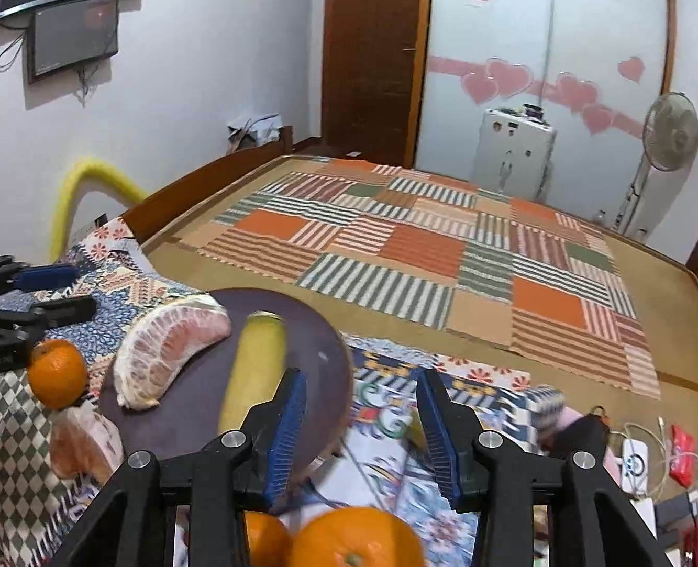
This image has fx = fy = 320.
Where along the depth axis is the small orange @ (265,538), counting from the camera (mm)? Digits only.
116
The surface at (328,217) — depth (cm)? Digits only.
84.7
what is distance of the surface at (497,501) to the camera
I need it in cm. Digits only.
5.1
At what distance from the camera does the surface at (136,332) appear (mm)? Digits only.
205
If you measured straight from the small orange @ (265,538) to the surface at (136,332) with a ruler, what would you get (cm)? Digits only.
17.3
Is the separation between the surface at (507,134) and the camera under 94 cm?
No
